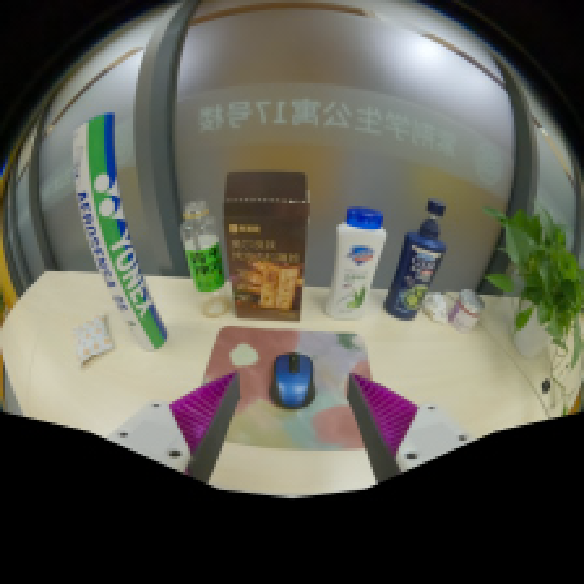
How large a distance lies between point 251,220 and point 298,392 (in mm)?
236

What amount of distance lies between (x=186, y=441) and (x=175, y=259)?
0.555 meters

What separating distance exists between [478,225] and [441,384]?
464mm

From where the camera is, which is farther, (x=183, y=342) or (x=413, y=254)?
(x=183, y=342)

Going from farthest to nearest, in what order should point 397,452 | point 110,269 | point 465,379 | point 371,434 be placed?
point 465,379
point 110,269
point 371,434
point 397,452

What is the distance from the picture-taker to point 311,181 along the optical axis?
1.498 ft

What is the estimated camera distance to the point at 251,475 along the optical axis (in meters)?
0.205

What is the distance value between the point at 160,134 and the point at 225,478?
63.2 centimetres

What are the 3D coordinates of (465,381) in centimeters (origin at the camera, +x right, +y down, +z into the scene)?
(31.4, 16.5, 29.6)

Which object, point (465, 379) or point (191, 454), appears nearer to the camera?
point (191, 454)

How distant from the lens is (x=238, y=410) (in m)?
0.276

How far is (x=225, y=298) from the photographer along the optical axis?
415mm

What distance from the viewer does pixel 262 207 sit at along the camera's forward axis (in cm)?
28.3

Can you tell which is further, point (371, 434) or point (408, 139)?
point (408, 139)

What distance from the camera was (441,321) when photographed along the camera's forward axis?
409 millimetres

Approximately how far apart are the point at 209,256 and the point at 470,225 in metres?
0.646

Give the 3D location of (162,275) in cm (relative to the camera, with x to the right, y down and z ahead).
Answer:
(-35.6, -4.5, 55.6)

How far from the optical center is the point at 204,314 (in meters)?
0.411

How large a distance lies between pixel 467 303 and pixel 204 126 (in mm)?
679

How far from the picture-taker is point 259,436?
0.814ft

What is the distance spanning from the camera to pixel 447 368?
324 millimetres

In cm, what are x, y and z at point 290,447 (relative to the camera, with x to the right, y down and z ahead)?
(-0.2, 19.6, 23.8)

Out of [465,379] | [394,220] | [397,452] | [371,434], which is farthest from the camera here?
[394,220]
